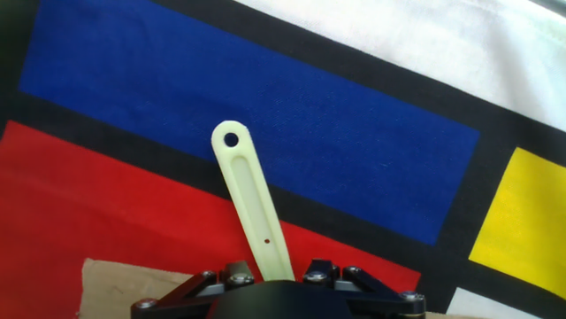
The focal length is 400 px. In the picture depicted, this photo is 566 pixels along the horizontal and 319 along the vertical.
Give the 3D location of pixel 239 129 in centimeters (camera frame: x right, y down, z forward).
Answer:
(-2.9, -1.6, 25.1)

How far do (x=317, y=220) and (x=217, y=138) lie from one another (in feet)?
0.283

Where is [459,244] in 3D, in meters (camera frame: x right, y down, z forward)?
(0.119, 0.060, 0.274)

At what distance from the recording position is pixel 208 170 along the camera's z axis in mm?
266

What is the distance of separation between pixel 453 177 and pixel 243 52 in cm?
16.3

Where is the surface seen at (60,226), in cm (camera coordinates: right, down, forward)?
(-14.9, 4.7, 26.7)

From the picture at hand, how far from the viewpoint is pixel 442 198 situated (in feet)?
0.890

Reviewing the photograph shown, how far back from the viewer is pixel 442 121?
0.267 m

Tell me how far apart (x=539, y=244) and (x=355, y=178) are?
134 mm

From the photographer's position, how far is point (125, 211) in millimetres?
267

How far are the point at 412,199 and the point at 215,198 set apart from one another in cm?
13.3

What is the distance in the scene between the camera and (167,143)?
0.264m

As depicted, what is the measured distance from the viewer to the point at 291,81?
0.262 meters

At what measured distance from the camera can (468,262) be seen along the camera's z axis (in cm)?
27.5

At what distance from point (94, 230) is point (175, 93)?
10.6 cm

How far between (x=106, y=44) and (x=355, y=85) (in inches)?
6.40

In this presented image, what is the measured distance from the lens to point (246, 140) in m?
0.251

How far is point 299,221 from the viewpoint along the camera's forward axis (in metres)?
0.271
